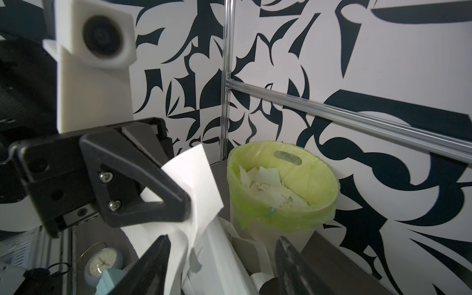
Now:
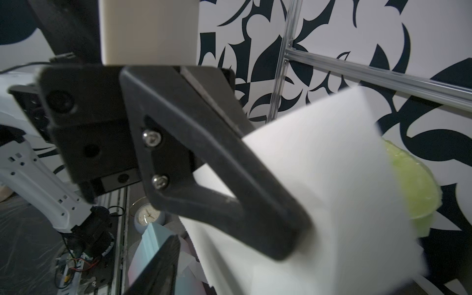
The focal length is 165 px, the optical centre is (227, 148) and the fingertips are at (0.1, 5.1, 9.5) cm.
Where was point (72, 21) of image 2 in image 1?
[16, 95]
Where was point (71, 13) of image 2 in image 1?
[15, 90]
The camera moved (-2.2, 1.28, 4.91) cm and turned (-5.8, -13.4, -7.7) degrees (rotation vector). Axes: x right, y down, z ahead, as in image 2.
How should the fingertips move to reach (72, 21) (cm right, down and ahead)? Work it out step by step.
Same point in image 1: (16, 95)
Lens distortion: small, but non-square pixels can throw off triangulation
Estimated depth ≈ 10.9 cm
Right of the camera ≈ -10.2 cm
Down from the camera ≈ -7.9 cm
From the fingertips = (right, down, depth) - fingertips = (-10.2, -7.9, 10.9) - (0.1, 5.1, 9.5) = (-10.3, -13.0, 1.4) cm
Between the fingers? no
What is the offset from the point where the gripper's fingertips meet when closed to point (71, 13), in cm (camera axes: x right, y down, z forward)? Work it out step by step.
Same point in image 1: (15, 90)
Lens distortion: small, but non-square pixels can throw off triangulation
Estimated depth ≈ 10.7 cm
Right of the camera ≈ -10.1 cm
Down from the camera ≈ -8.2 cm
From the fingertips = (right, down, depth) - fingertips = (-10.1, -8.2, 10.7) - (0.1, 5.1, 9.5) = (-10.2, -13.3, 1.2) cm
Between the fingers? no
